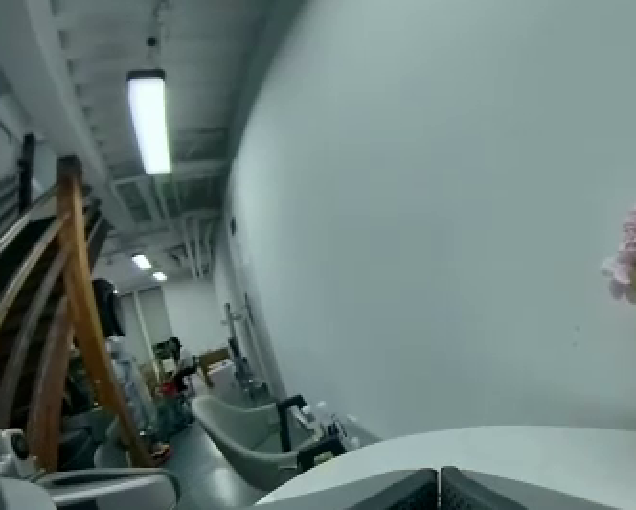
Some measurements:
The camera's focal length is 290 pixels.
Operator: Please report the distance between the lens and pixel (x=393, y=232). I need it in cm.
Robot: 71.0cm.
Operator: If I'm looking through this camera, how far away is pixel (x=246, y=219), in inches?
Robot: 100.6in.
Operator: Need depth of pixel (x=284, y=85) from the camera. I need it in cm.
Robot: 138.3cm.
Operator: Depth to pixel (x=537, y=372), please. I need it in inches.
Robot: 14.1in.
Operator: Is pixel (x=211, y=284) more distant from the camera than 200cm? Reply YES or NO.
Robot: YES.
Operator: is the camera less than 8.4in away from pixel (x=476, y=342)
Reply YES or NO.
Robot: NO.
